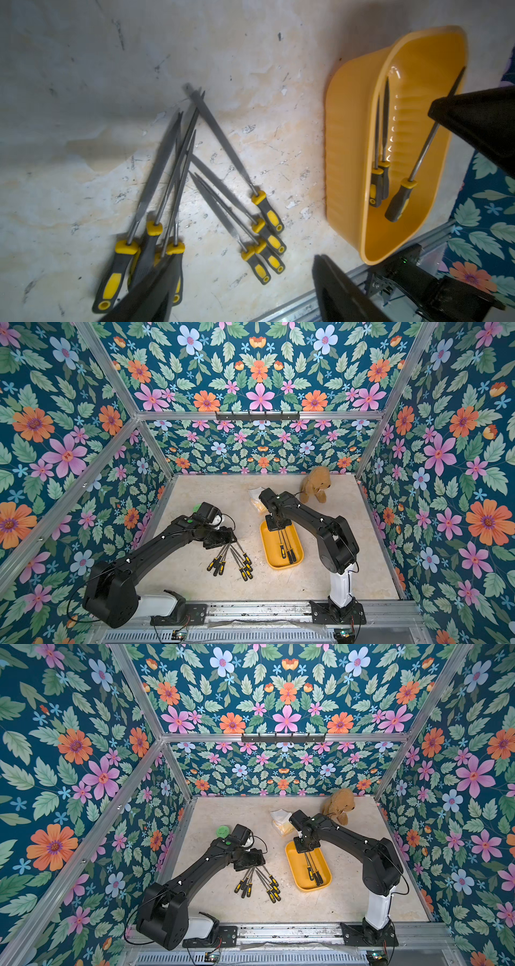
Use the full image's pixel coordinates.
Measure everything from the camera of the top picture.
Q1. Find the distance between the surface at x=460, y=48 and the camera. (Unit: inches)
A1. 7.4

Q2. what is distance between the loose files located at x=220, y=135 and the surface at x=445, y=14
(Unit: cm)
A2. 38.9

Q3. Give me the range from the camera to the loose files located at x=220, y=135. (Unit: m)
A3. 0.169

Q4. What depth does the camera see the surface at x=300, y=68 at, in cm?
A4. 19.1

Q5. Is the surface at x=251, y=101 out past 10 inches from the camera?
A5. no

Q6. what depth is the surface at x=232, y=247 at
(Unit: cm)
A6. 21.3

